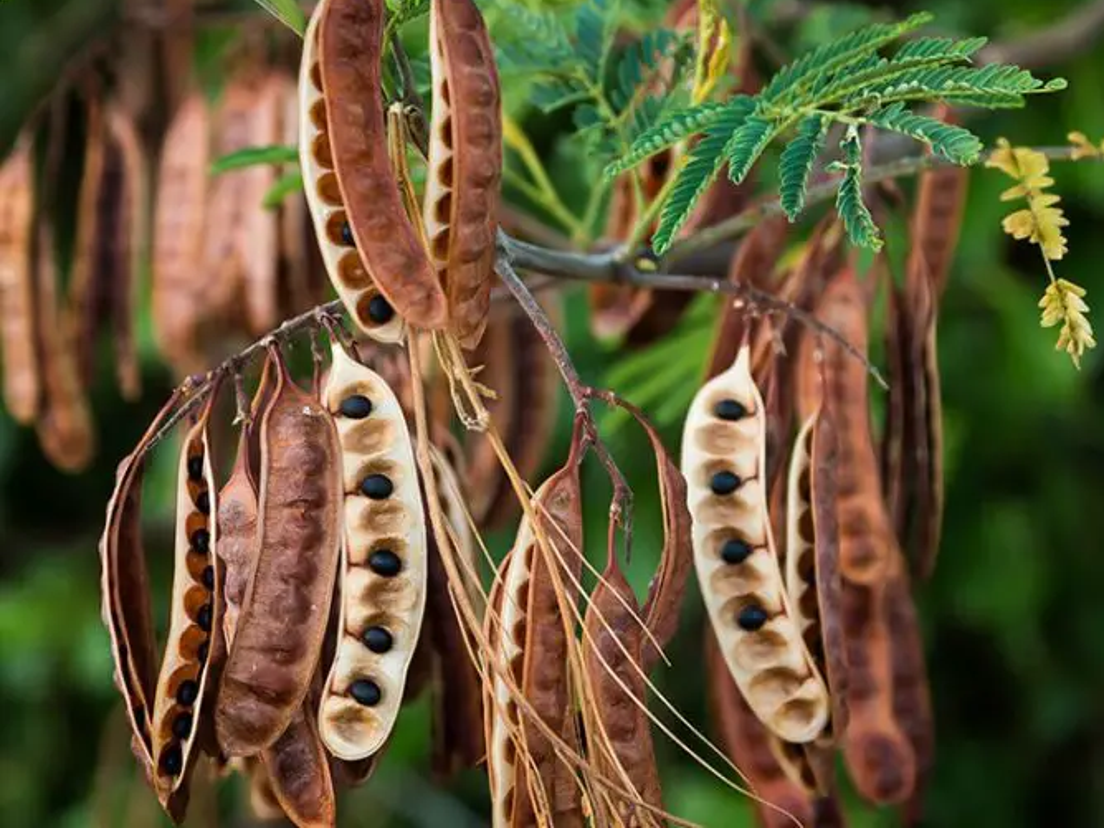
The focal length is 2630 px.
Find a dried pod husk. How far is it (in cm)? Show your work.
Location: (190, 620)
Edge pixels: (167, 805), (214, 389)
Apparent size = √((214 − 167)² + (805 − 389)²) = 419 px
Physical size ≈ 10.1 cm
Depth = focal length × physical size ÷ apparent size = 2630 × 10.1 ÷ 419 = 63.4 cm
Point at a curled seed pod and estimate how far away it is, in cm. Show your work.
Location: (366, 536)
Edge pixels: (369, 754), (375, 374)
Apparent size = √((375 − 369)² + (754 − 374)²) = 380 px
Physical size ≈ 8.9 cm
Depth = focal length × physical size ÷ apparent size = 2630 × 8.9 ÷ 380 = 61.6 cm
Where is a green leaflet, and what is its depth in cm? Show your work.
Location: (699, 171)
Edge pixels: (655, 250), (742, 96)
Apparent size = √((742 − 655)² + (250 − 96)²) = 177 px
Physical size ≈ 4.3 cm
Depth = focal length × physical size ÷ apparent size = 2630 × 4.3 ÷ 177 = 63.9 cm
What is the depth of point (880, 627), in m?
0.74
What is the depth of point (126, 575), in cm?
64.4
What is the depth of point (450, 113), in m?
0.59
